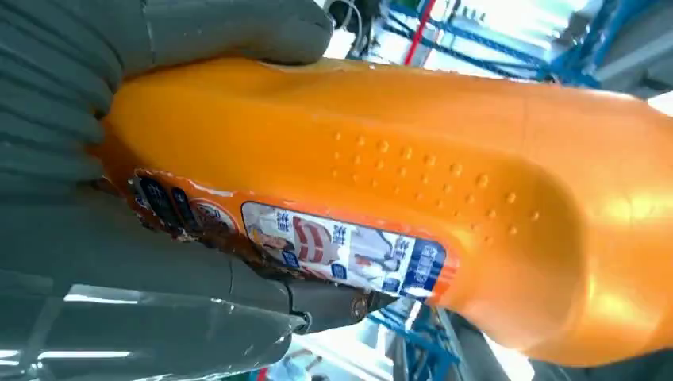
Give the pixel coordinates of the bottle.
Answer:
(413, 191)

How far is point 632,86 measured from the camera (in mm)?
3526

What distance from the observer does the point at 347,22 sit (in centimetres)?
87.7
